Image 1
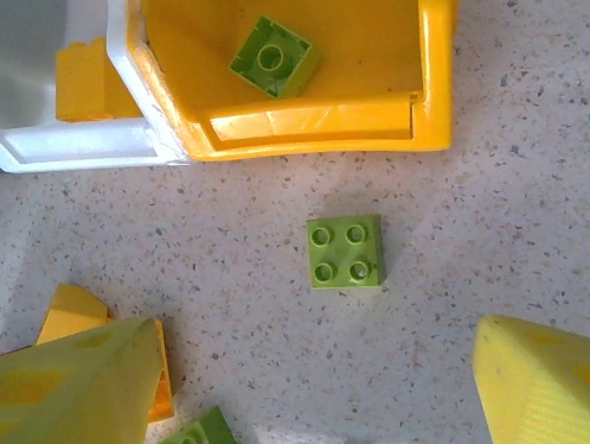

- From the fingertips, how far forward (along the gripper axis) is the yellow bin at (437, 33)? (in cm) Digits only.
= 8.9
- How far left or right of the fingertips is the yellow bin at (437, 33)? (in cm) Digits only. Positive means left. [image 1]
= -4.1
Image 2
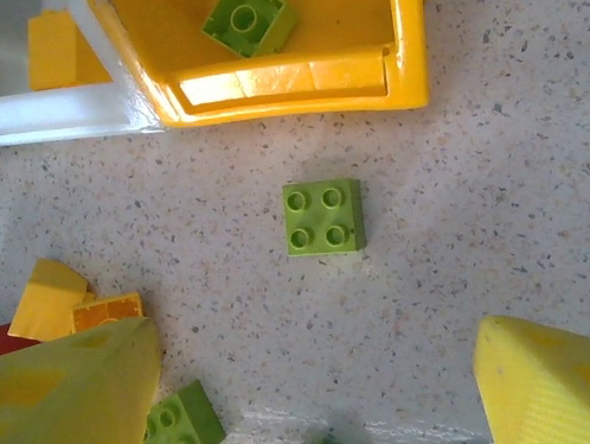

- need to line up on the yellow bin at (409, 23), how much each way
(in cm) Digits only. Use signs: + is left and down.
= (-3.2, -4.7)
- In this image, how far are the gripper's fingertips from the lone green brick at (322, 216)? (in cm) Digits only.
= 10.9
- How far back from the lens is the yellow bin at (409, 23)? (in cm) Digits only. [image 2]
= 15.6
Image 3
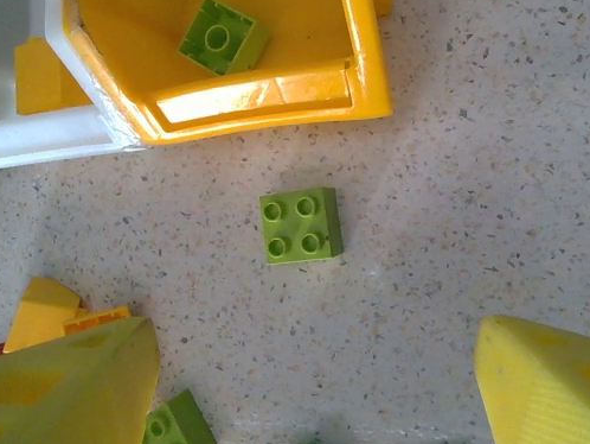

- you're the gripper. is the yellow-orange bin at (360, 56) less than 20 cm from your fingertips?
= Yes.
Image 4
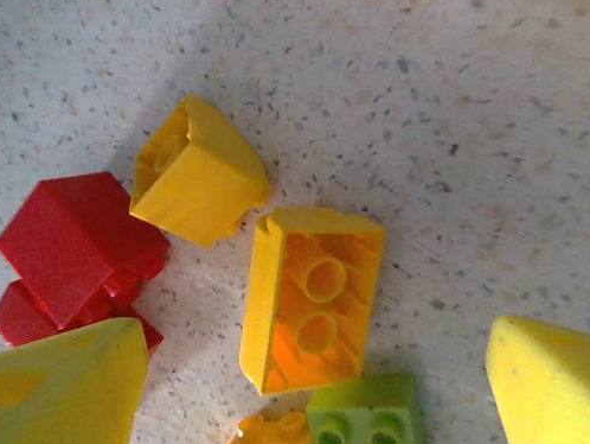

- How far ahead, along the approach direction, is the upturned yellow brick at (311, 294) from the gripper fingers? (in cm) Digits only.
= 3.0
